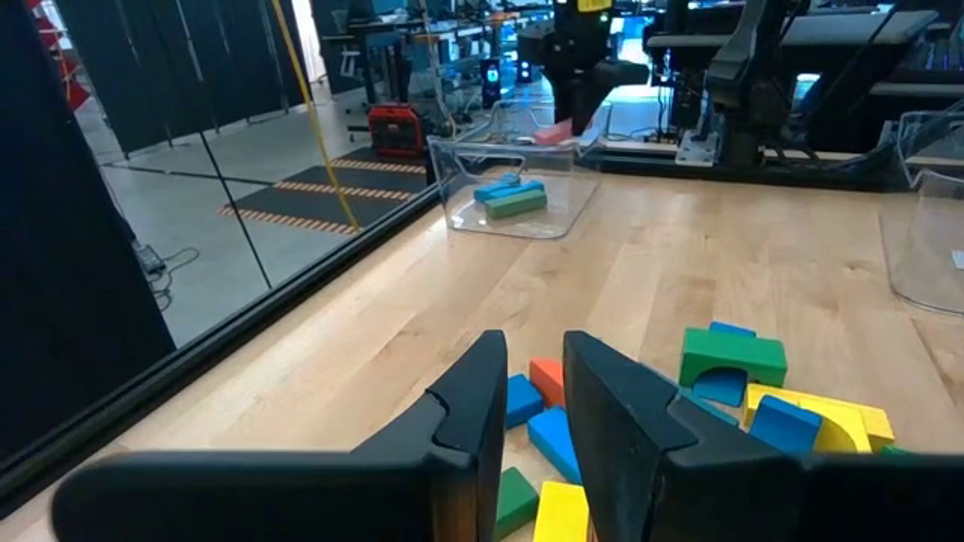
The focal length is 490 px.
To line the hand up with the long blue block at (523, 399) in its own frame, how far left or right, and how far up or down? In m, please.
Right: 0.012 m and down: 0.121 m.
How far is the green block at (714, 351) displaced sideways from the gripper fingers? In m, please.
Right: 0.135 m.
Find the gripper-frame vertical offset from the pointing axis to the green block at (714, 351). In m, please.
Down: 0.096 m.
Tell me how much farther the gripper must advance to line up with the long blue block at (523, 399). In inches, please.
6.5 in.
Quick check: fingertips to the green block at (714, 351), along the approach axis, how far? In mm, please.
179 mm.
